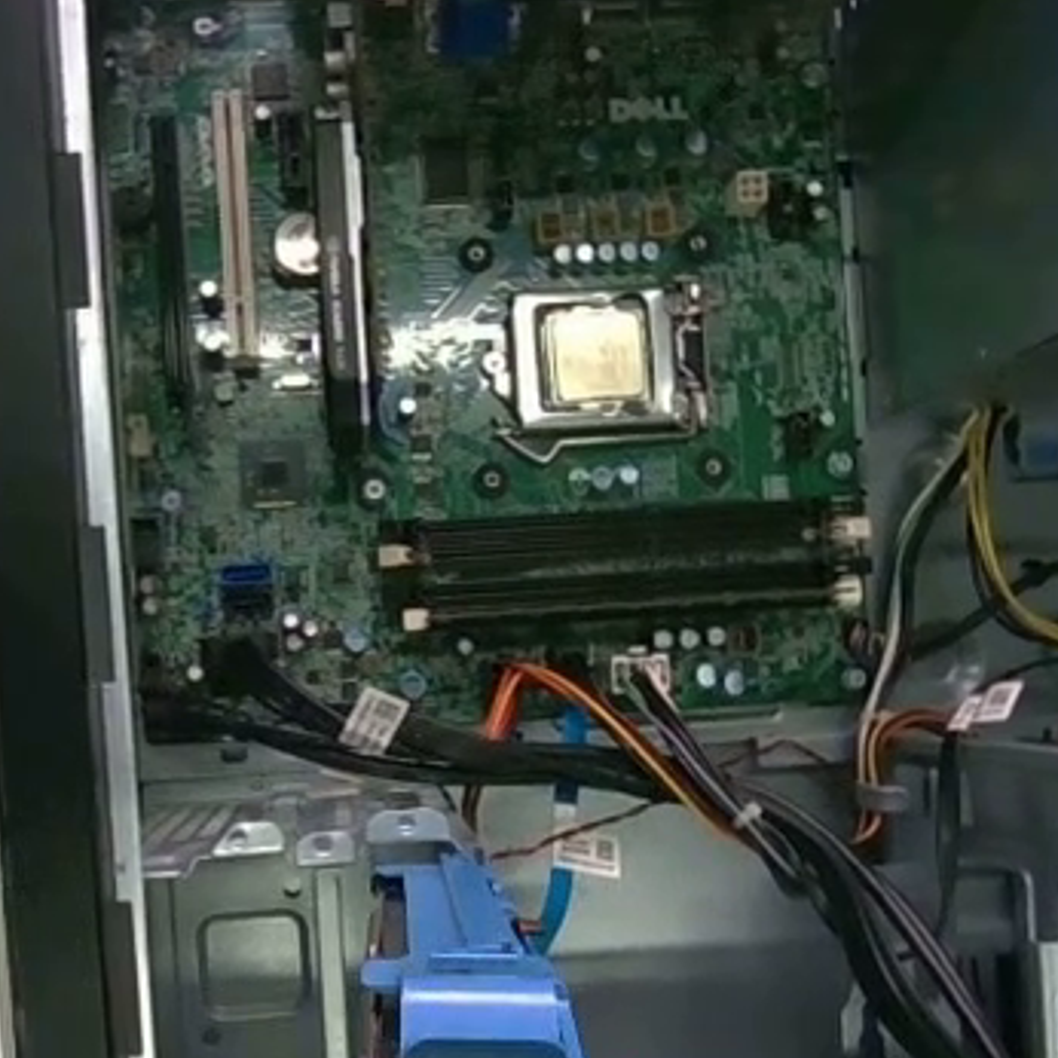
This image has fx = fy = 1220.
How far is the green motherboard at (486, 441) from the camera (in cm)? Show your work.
Real size ≈ 20.5 cm
Edge pixels: (477, 63), (492, 671)
Apparent size = sqrt((492 - 477)^2 + (671 - 63)^2) = 608 px
Depth = focal length * real size / apparent size = 1220 * 20.5 / 608 = 41.1 cm
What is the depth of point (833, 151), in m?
0.41
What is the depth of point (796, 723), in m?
0.41
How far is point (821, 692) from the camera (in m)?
0.41
